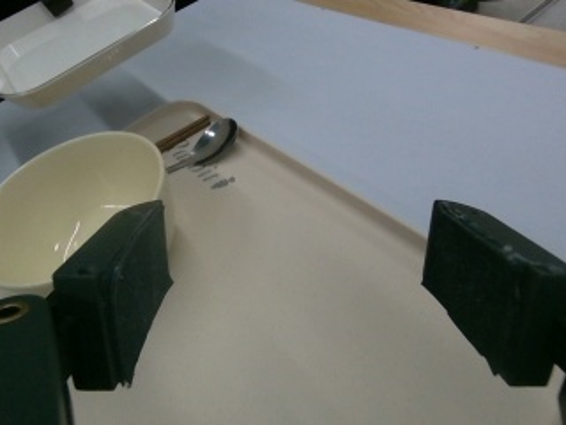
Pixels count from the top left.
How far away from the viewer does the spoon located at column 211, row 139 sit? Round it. About 33 cm
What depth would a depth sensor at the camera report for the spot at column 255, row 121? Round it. About 36 cm
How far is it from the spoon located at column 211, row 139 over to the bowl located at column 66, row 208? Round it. About 12 cm
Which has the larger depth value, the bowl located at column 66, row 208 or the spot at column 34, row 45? The spot at column 34, row 45
